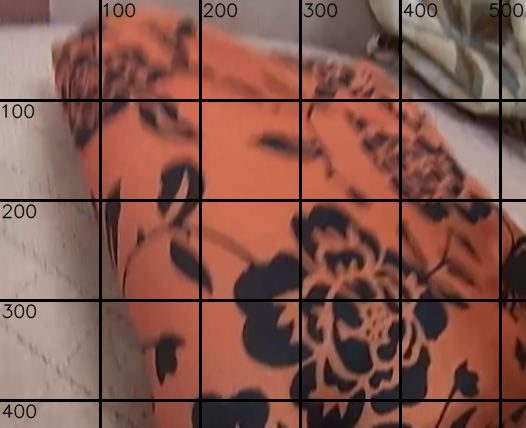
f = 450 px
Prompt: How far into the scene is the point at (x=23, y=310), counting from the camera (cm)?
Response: about 14.1 centimeters

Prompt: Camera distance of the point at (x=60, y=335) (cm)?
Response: about 14.1 centimeters

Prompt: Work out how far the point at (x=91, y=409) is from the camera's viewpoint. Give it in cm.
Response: about 12.8 centimeters

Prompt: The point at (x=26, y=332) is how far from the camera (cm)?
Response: about 13.6 centimeters

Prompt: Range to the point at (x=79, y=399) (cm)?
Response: about 12.8 centimeters

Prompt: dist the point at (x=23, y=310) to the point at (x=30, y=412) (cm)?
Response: about 3.9 centimeters

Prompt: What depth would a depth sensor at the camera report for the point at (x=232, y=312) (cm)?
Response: about 11.7 centimeters

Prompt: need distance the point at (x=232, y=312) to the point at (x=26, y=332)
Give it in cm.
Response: about 7.8 centimeters

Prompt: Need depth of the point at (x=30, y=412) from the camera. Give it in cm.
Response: about 11.8 centimeters

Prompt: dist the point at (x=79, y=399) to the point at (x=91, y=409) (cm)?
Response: about 0.5 centimeters

